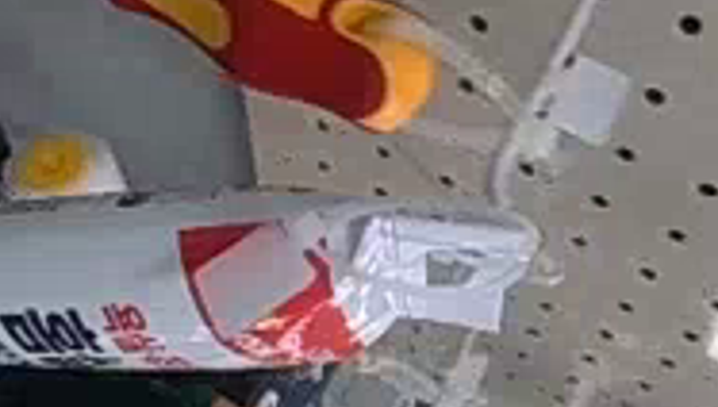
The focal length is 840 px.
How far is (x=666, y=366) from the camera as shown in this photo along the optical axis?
1.202 ft

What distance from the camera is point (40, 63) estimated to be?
1.684ft

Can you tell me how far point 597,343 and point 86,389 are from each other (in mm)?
1517

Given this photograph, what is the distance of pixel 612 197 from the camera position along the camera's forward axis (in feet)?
0.98

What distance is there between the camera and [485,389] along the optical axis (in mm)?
486

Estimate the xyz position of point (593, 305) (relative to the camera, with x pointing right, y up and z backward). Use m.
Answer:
(0.101, -0.044, -0.357)

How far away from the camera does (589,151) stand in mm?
288

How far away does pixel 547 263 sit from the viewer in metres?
0.35

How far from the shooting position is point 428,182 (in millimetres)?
350

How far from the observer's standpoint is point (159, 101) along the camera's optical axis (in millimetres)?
476

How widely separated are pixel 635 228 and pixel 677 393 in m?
0.12

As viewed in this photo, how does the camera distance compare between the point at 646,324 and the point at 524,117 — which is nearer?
the point at 524,117

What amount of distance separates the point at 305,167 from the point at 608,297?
0.482ft

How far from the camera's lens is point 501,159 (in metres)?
0.17

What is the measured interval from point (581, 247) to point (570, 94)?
16.7cm

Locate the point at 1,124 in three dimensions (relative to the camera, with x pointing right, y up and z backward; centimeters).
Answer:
(-26.5, 5.8, -62.5)

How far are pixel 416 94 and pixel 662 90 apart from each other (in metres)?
0.11

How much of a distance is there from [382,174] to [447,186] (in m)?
0.03

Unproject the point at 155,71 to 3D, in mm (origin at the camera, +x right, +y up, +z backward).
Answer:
(-108, 69, -450)
